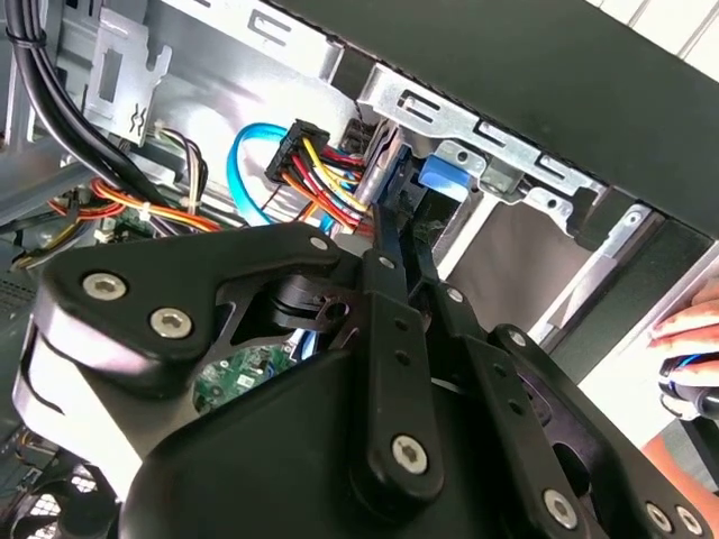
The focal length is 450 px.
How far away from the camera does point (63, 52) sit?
273 mm

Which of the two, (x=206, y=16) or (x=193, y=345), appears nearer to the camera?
(x=193, y=345)

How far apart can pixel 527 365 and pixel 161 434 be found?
0.268 feet

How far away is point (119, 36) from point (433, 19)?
0.185 m

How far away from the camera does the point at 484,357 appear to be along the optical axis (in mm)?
97

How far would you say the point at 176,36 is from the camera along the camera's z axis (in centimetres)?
27.5

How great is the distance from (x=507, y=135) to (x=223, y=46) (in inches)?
8.61

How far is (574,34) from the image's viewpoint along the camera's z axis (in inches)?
4.53

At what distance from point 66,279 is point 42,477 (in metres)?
0.362

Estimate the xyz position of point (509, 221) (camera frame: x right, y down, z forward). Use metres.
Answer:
(0.094, -0.028, 0.275)

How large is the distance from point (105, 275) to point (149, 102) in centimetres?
19.8

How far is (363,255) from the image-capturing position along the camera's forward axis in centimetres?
12.5

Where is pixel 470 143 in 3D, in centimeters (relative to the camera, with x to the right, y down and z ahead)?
(3.4, -3.7, 13.4)

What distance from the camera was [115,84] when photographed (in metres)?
0.234

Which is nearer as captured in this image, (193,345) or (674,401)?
(193,345)

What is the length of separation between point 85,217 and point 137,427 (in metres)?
0.261

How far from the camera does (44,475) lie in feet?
1.092

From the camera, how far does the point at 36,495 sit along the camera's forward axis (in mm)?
325

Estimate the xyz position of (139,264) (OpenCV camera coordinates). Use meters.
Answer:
(-0.039, 0.000, 0.078)

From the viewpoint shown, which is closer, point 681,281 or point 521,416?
point 521,416

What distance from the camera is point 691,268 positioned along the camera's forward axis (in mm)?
144

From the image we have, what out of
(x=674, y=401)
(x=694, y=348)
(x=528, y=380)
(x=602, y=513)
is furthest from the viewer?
(x=674, y=401)

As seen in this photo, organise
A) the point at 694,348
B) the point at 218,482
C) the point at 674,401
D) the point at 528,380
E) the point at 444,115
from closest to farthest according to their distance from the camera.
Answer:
the point at 218,482 < the point at 528,380 < the point at 444,115 < the point at 694,348 < the point at 674,401
